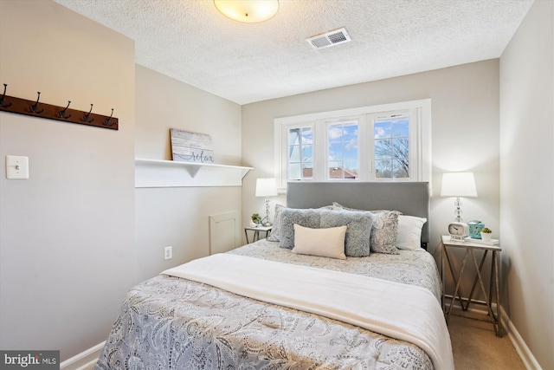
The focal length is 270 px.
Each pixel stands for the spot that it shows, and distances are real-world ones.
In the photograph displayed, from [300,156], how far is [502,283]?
7.91ft

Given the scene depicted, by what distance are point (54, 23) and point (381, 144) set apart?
2984 mm

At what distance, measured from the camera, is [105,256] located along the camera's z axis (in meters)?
1.99

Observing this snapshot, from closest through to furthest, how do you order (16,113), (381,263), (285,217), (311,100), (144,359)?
1. (144,359)
2. (16,113)
3. (381,263)
4. (285,217)
5. (311,100)

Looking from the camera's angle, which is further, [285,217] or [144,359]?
[285,217]

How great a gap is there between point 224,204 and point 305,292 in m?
2.34

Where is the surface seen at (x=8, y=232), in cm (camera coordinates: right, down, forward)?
(-154, 27, 154)

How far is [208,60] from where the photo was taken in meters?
2.52

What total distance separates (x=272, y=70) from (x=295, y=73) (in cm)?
26

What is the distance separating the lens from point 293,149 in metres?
3.61

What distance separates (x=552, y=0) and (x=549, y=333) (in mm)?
1870

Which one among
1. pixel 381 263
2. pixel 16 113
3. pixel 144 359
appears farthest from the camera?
pixel 381 263

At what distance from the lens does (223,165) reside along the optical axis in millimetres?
3328

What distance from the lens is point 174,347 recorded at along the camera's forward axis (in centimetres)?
122

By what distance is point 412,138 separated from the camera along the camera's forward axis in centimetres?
289

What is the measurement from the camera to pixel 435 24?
198 cm

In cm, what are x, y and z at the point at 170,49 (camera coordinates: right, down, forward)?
(-91, -115, 231)

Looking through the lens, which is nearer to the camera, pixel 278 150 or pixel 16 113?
pixel 16 113

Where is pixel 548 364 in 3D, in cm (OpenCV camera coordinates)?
(156, 103, 156)

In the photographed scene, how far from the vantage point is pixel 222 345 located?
1100 mm

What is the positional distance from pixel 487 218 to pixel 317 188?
168cm

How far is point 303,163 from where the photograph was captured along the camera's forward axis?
3.54m

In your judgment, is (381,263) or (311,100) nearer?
(381,263)
